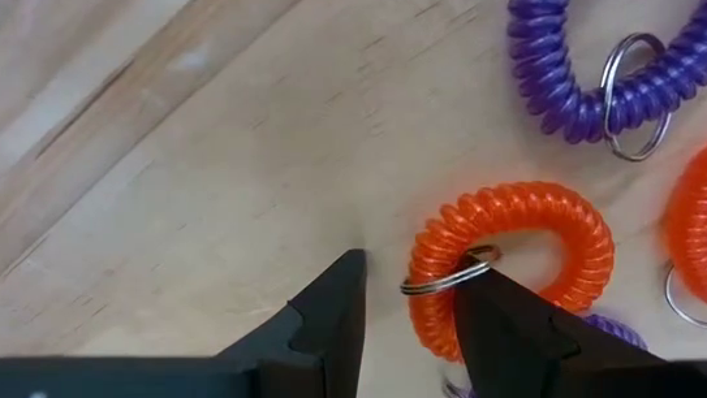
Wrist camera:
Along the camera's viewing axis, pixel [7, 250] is 9.8 cm out.
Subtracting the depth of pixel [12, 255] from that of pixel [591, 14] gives -2.8 cm.
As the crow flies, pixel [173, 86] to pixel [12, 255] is 5.8 cm.
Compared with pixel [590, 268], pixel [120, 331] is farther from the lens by 2.2 cm.
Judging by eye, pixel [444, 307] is 9.6 cm from the camera.
